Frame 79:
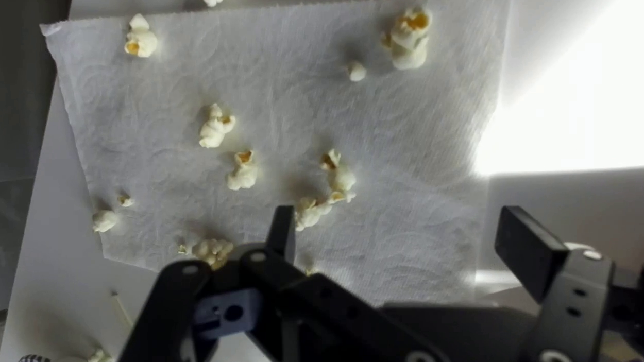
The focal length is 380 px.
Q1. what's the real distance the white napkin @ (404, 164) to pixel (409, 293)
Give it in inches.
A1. about 2.9 in

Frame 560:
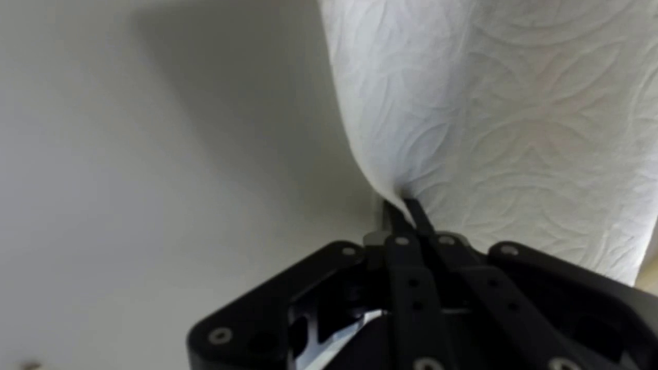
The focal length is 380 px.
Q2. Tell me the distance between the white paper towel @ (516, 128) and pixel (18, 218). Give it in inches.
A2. about 7.8 in

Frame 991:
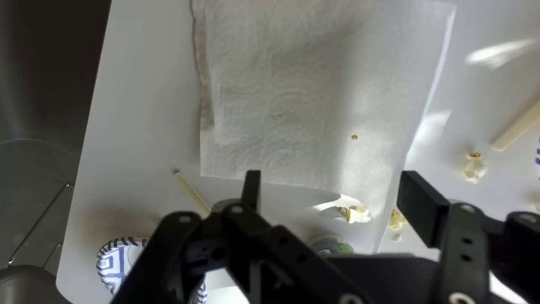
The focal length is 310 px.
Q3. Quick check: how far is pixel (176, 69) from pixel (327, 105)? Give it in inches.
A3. about 5.6 in

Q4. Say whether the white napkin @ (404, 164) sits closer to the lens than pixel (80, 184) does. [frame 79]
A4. yes

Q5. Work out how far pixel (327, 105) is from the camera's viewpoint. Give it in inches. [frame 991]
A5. about 10.8 in

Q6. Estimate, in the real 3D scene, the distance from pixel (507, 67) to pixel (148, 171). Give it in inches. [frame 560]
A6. about 5.6 in

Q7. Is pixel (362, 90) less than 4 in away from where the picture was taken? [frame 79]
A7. no

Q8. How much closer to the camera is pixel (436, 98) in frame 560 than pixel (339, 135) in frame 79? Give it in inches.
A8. 1.7 in

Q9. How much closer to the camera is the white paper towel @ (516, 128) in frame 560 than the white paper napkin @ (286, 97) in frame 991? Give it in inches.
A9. 4.9 in

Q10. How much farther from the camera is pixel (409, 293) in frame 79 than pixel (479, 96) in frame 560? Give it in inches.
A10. 2.3 in

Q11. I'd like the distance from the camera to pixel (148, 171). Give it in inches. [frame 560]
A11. about 5.8 in

